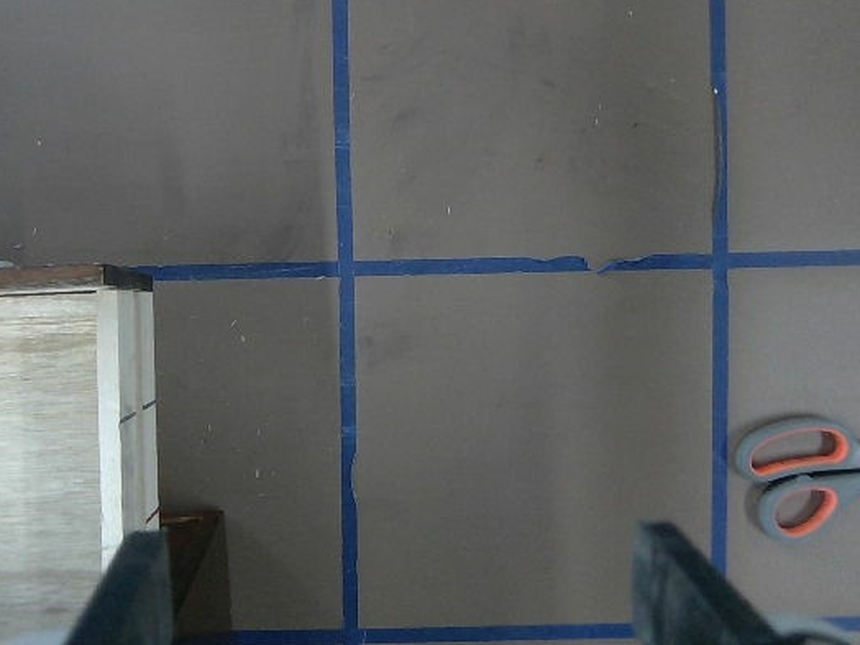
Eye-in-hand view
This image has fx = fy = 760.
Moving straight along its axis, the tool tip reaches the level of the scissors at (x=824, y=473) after 32.0 cm.
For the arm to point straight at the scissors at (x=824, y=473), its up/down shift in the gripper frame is 10.6 cm down.
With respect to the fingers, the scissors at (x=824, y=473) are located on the right.
